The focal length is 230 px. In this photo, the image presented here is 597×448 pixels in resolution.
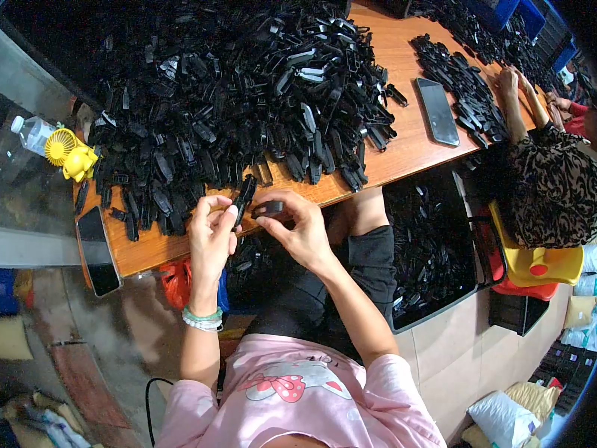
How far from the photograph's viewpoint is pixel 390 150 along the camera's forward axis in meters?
0.368

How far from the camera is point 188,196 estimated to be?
1.053 feet

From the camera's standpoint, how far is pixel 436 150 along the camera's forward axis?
374 millimetres

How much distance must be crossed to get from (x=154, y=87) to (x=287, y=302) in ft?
1.769

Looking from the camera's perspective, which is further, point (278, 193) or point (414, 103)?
point (414, 103)

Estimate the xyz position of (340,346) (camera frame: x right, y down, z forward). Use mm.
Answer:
(93, 252, 421)

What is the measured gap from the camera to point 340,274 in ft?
0.988

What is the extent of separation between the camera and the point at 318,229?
0.922ft

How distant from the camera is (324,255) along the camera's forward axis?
287 mm

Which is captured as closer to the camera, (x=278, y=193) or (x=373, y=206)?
(x=278, y=193)

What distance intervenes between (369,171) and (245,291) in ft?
1.581

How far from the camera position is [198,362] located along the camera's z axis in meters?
0.279

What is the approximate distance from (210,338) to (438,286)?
2.451 ft

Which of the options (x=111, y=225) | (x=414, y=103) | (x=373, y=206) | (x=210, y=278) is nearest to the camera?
(x=210, y=278)

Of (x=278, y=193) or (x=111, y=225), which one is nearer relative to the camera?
(x=278, y=193)

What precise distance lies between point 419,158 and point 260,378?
449 mm

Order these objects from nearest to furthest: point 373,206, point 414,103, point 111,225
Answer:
point 111,225 → point 414,103 → point 373,206

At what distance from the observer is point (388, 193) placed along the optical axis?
0.765 meters

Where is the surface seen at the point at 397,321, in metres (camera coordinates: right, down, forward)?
(0.339, 0.324, 0.671)

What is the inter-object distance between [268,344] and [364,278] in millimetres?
228

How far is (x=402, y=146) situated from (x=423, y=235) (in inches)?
18.64

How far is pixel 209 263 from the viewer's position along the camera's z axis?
0.864 ft

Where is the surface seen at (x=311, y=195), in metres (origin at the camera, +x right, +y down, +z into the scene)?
(0.020, -0.043, 0.349)
